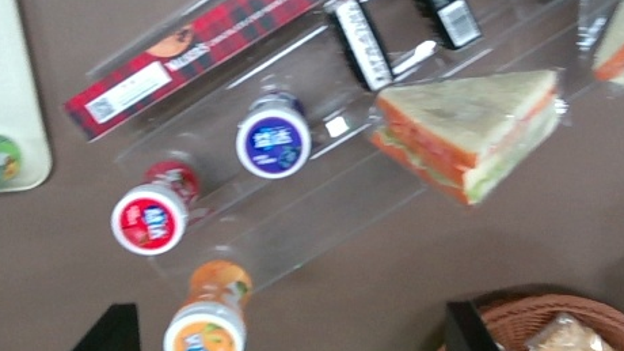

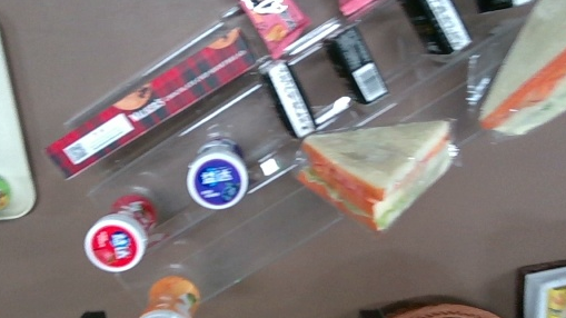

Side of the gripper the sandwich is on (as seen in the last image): right
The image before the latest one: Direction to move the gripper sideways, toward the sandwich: right.
